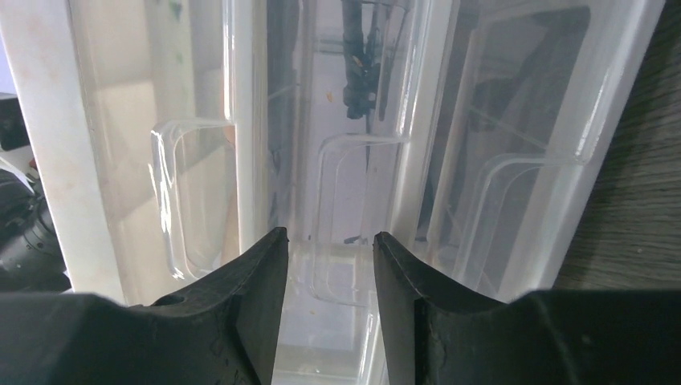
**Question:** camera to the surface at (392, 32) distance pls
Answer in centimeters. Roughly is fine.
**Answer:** That's 13 centimeters.

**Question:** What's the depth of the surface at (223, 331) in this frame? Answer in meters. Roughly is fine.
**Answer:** 0.06 meters.

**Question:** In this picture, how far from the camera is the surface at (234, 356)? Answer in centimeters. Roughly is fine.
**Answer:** Roughly 7 centimeters.

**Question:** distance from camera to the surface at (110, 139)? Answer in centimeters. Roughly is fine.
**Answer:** Close to 15 centimeters.

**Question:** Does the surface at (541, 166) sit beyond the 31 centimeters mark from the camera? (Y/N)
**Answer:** N

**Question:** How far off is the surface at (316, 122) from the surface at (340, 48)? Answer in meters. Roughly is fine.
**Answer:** Roughly 0.03 meters in a straight line.

